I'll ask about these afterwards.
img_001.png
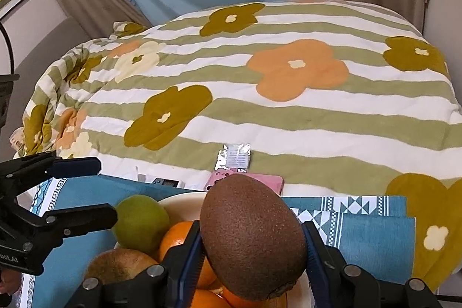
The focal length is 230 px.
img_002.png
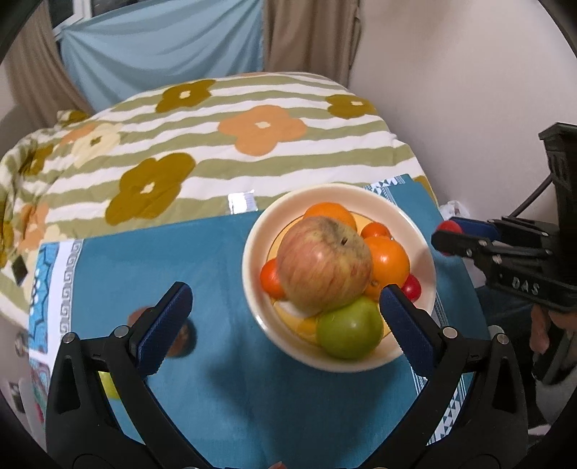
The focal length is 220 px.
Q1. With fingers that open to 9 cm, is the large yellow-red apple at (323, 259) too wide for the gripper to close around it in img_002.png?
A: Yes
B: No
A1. B: No

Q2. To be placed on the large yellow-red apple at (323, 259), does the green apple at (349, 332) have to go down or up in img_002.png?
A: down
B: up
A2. B: up

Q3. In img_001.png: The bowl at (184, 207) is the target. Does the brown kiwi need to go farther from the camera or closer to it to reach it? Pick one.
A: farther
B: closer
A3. A: farther

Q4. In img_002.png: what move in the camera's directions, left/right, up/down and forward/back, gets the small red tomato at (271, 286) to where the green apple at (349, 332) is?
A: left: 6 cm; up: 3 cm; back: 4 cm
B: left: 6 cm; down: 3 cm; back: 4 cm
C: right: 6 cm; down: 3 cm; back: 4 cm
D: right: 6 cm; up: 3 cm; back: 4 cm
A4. C: right: 6 cm; down: 3 cm; back: 4 cm

